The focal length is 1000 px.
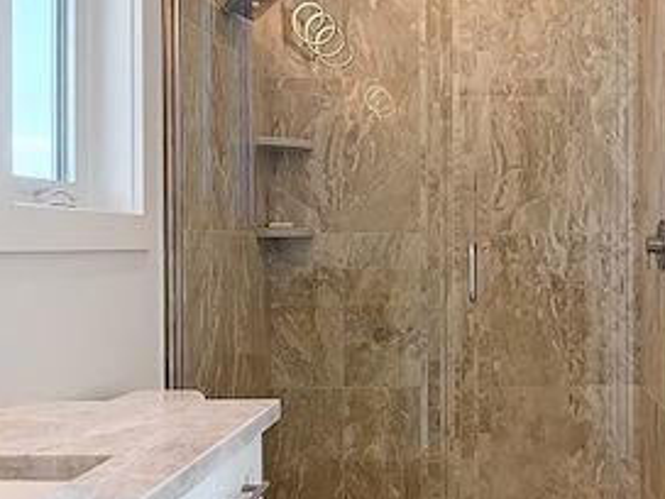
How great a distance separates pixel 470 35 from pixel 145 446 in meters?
2.12

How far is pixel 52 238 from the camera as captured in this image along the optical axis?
6.63ft

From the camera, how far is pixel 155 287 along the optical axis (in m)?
2.63

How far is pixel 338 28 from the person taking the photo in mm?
3002

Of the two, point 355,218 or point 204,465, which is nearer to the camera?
point 204,465

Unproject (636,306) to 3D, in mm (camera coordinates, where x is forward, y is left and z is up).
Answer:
(3055, -963, -184)

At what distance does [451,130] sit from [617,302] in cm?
77

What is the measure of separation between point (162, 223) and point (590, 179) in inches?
51.4

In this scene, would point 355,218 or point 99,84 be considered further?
point 355,218

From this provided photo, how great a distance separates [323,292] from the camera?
9.94ft

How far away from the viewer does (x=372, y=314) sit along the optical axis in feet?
9.90

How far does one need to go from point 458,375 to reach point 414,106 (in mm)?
832

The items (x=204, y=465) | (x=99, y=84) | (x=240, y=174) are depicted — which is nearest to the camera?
(x=204, y=465)

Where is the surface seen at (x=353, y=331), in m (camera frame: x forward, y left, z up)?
(3.03, -0.07, -0.25)

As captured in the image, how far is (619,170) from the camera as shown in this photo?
3.05 meters

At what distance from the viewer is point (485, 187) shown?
3.00 m

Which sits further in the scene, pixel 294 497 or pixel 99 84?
pixel 294 497

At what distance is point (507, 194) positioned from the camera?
3.02 metres

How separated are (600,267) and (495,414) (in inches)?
22.5

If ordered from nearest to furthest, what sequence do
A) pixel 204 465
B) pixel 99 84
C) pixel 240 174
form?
pixel 204 465, pixel 99 84, pixel 240 174

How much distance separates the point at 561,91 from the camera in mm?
3036

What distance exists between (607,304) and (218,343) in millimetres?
1208

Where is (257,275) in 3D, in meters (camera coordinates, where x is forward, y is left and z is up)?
(3.02, 0.21, -0.07)
